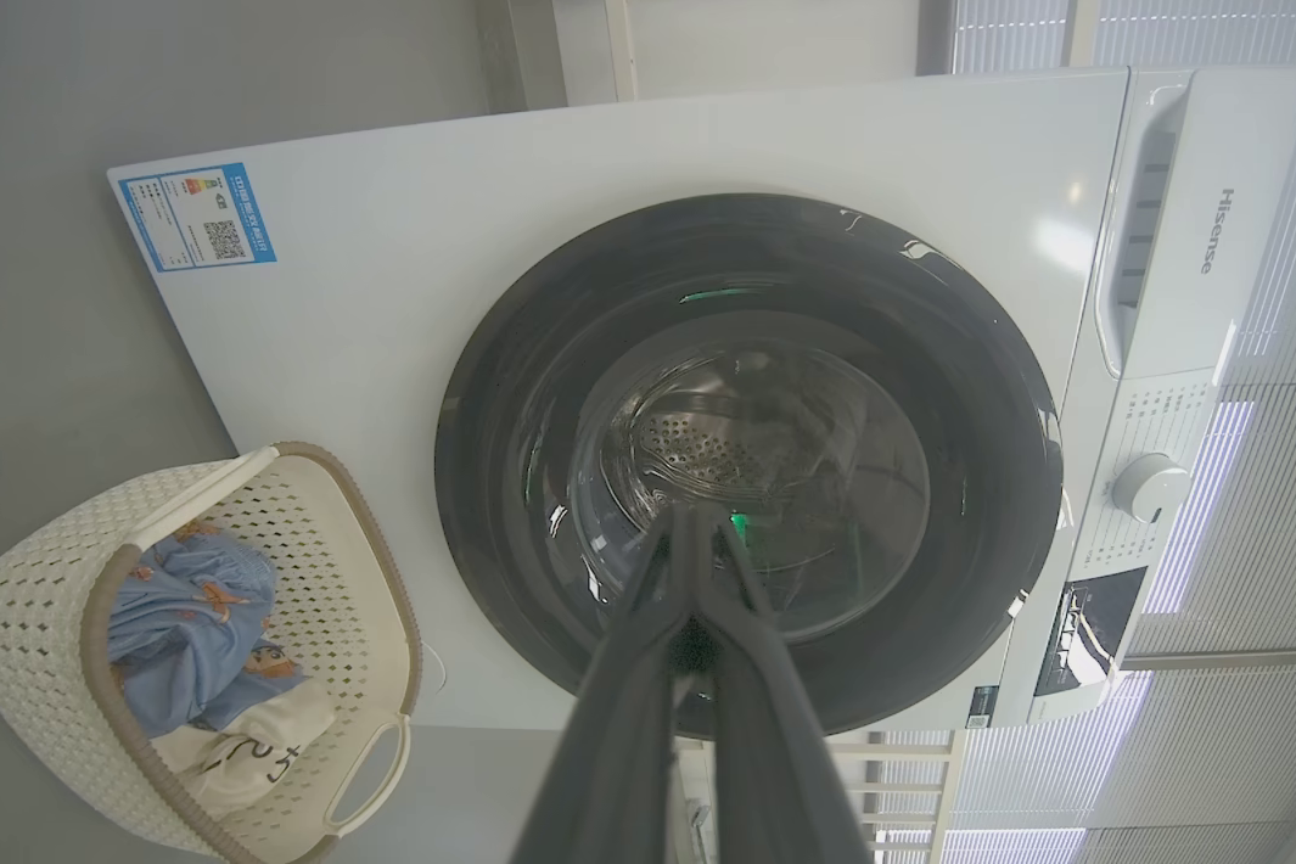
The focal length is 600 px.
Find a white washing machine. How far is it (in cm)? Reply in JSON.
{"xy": [846, 308], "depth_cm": 40.7}
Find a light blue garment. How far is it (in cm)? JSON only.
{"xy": [197, 594], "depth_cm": 41.8}
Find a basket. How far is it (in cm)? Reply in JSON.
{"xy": [278, 497], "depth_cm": 49.0}
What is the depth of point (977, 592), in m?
0.483
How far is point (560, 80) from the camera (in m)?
1.155
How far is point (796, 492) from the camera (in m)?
0.540
